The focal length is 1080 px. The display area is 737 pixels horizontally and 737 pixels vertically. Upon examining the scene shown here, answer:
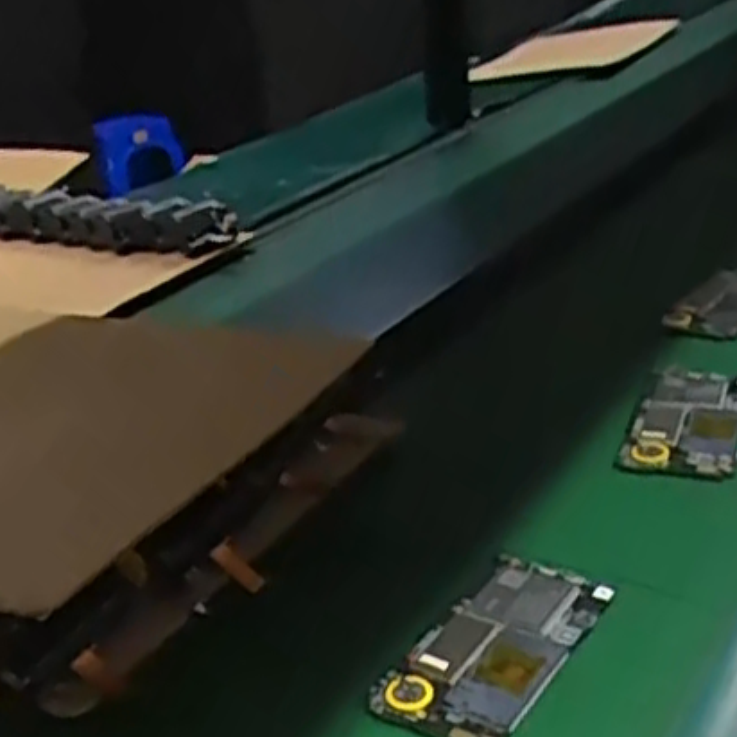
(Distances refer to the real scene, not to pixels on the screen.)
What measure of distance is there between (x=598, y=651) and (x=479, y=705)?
0.07m

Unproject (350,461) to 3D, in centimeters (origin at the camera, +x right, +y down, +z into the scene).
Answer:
(-1.1, 5.8, 67.1)

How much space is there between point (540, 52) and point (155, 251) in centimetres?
140.4

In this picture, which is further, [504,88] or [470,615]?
[504,88]

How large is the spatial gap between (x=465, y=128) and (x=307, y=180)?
13.33 inches

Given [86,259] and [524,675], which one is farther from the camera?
[86,259]

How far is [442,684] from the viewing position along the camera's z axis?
0.47 m

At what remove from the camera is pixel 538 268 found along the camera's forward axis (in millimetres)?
1226

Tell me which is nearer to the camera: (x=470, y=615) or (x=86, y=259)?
(x=470, y=615)

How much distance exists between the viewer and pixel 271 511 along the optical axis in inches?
24.48

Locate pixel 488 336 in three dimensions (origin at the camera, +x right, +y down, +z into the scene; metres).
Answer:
(0.143, -0.038, 1.303)

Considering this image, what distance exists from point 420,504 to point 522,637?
0.21 m

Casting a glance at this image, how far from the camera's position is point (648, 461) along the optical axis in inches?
25.03

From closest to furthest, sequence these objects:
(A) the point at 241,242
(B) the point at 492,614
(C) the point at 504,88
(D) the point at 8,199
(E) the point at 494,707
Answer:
(E) the point at 494,707 < (B) the point at 492,614 < (A) the point at 241,242 < (D) the point at 8,199 < (C) the point at 504,88

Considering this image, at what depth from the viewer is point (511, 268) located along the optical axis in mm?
1243

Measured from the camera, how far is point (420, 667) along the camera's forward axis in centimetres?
48.4

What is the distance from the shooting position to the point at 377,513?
26.54 inches

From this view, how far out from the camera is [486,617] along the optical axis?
0.51 metres

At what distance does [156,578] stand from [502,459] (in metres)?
0.82

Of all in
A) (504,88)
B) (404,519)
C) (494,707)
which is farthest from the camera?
(504,88)

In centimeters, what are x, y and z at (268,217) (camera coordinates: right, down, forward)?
(-11.4, -17.0, 122.3)

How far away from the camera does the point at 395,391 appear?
4.119 feet

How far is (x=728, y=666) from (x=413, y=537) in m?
0.26
